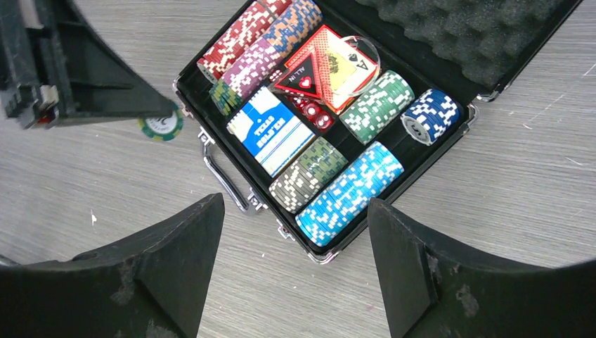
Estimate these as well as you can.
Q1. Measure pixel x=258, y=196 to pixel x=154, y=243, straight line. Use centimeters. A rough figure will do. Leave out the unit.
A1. 23

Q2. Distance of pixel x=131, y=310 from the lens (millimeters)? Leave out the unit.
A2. 71

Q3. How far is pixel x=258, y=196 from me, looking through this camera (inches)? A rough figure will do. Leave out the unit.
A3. 13

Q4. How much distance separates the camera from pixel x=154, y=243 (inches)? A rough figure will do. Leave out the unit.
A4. 3

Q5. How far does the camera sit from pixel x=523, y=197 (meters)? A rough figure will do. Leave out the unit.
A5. 0.28

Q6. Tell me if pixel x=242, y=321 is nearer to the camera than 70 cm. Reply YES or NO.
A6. YES.

